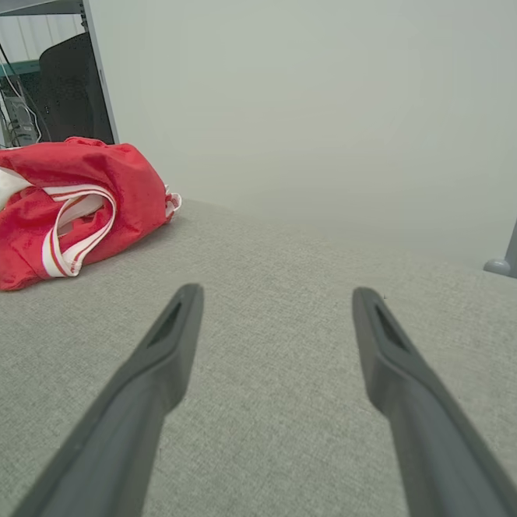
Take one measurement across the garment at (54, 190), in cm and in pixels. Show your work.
Actual size ≈ 12.9 cm
Endpoints: (47, 142), (68, 275)
Size in the image = √((68 − 47)² + (275 − 142)²) = 135 px
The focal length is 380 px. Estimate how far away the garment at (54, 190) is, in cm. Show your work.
Distance = focal length × actual size / size in the image = 380 × 12.9 / 135 = 36.3 cm
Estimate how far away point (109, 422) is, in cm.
6.5
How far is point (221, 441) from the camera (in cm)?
20.3
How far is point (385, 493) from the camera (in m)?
0.177
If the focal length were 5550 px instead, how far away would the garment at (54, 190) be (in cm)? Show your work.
Distance = focal length × actual size / size in the image = 5550 × 12.9 / 135 = 530.3 cm
